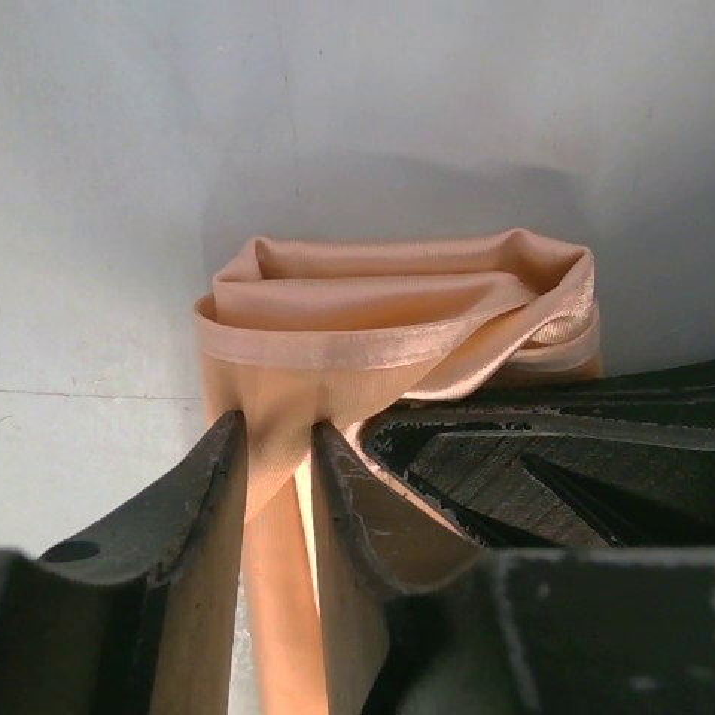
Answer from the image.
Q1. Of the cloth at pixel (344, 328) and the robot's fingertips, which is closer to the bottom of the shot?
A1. The robot's fingertips

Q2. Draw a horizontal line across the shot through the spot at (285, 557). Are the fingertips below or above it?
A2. Above

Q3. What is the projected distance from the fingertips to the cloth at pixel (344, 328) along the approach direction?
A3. 0.5 inches

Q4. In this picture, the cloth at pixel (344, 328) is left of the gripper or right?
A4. Right

